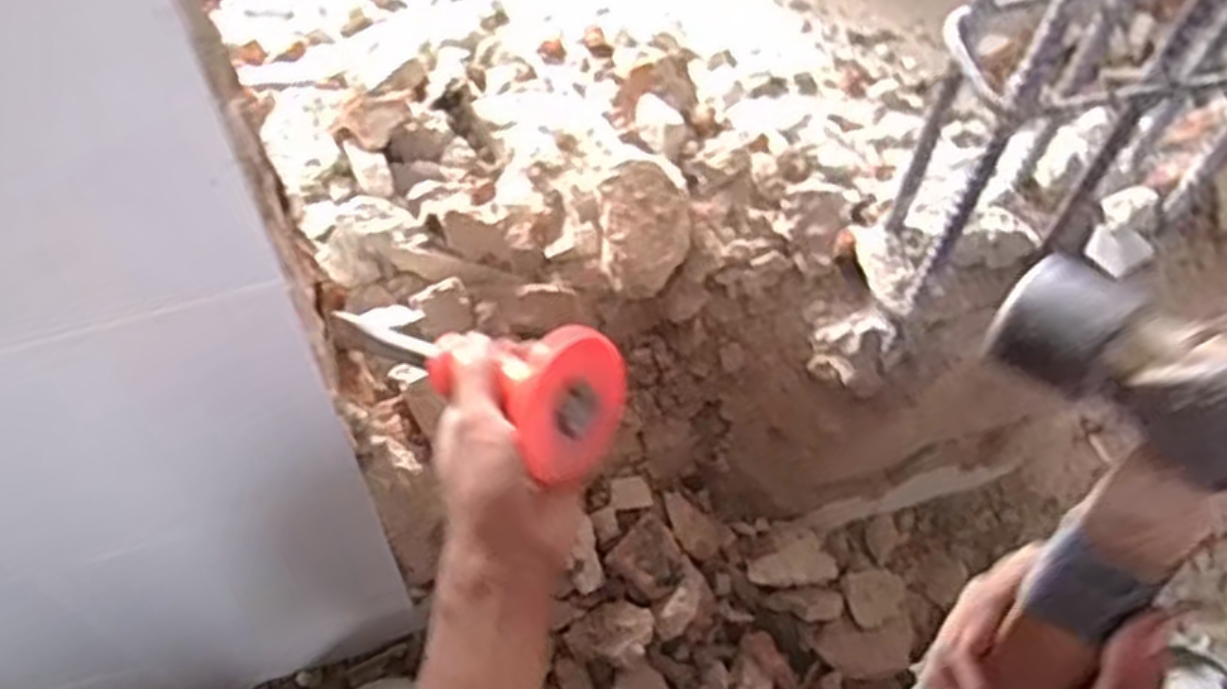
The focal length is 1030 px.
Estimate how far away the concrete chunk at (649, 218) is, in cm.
75.6
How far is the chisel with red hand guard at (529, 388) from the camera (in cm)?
56.8
